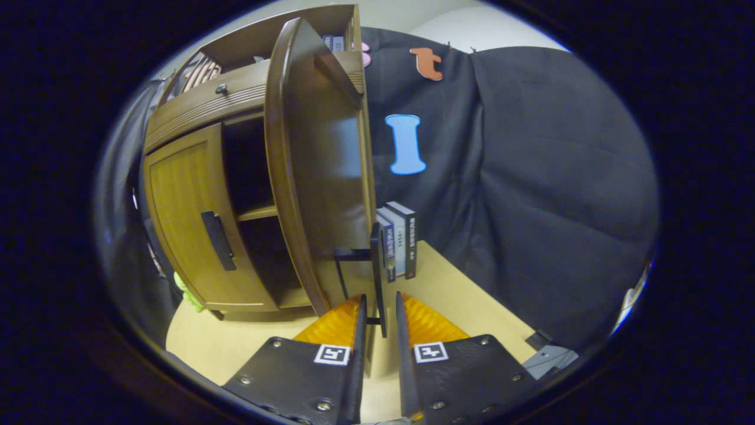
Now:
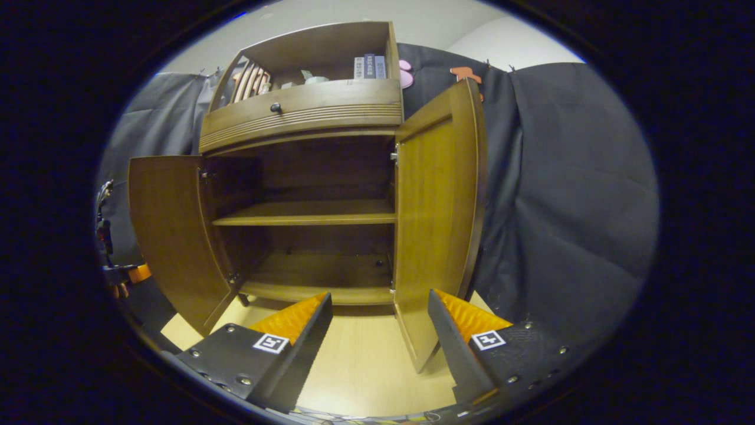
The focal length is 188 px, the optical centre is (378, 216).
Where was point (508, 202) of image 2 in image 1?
[473, 174]
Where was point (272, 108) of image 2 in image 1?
[218, 91]
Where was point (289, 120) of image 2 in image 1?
[236, 100]
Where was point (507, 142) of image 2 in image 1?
[467, 117]
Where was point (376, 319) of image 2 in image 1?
hidden
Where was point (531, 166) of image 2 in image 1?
[494, 139]
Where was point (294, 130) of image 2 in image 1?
[240, 110]
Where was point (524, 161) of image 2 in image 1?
[486, 134]
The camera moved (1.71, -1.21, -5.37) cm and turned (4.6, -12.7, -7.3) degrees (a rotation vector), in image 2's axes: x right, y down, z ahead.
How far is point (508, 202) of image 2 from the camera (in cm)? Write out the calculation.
In image 1: (473, 174)
Lens distortion: too large to triangulate
Estimated depth ≈ 74.4 cm
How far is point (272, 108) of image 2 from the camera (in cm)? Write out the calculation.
In image 1: (218, 91)
Lens distortion: too large to triangulate
Estimated depth ≈ 29.1 cm
